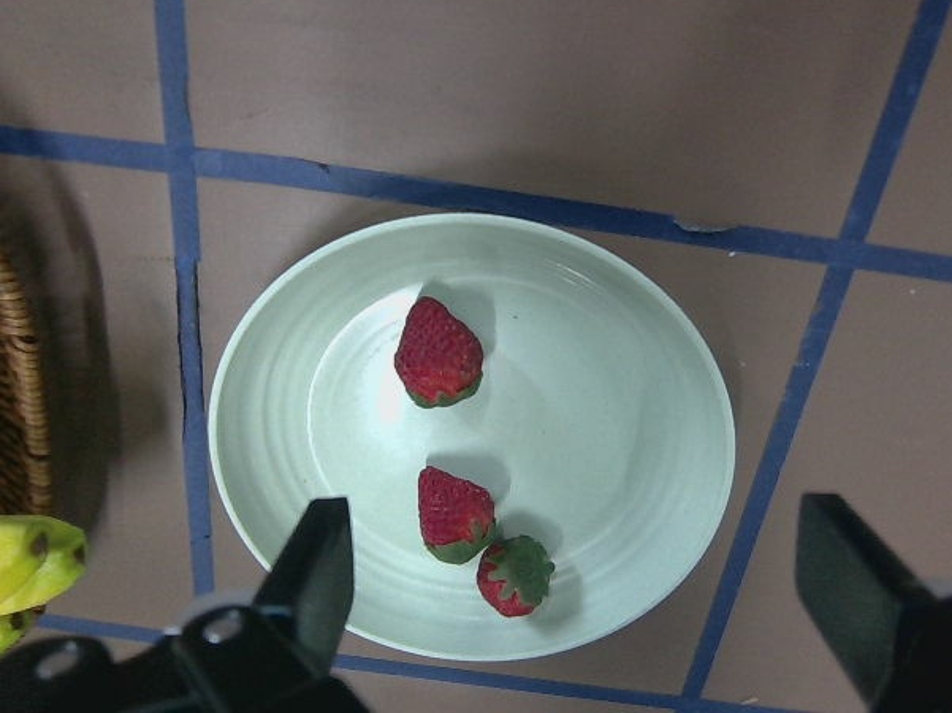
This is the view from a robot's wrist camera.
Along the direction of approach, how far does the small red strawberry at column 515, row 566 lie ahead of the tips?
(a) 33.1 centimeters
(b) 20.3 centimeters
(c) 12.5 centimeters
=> c
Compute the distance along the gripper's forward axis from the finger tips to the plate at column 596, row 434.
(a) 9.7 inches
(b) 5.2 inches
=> b
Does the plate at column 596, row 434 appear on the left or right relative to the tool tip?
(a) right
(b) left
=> a
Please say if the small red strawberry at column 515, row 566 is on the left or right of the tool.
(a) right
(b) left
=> b
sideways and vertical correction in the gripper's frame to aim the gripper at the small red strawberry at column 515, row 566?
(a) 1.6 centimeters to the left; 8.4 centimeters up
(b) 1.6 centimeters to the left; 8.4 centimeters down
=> b
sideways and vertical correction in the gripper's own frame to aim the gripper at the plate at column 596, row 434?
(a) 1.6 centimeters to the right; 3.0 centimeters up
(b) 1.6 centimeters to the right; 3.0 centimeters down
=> b
